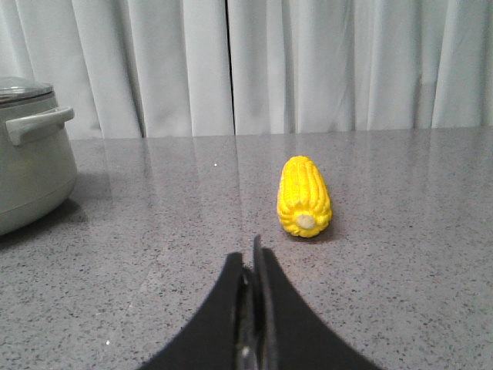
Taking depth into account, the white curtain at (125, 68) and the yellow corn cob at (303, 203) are 56.4 centimeters apart.
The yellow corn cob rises 4.5 centimeters from the table.
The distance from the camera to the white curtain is 76.3 centimeters.
